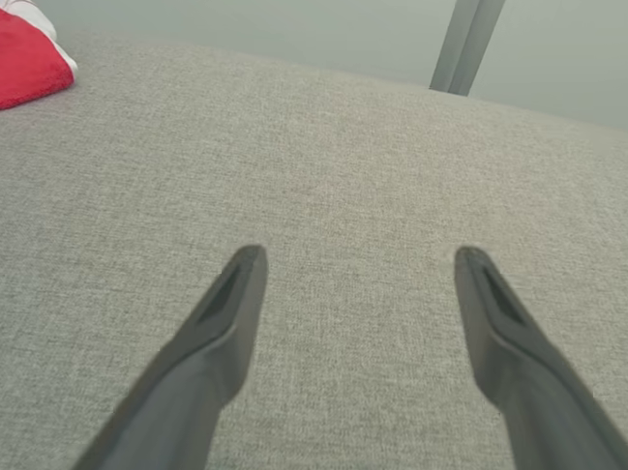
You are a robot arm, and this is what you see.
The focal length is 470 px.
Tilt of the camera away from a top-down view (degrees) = 46
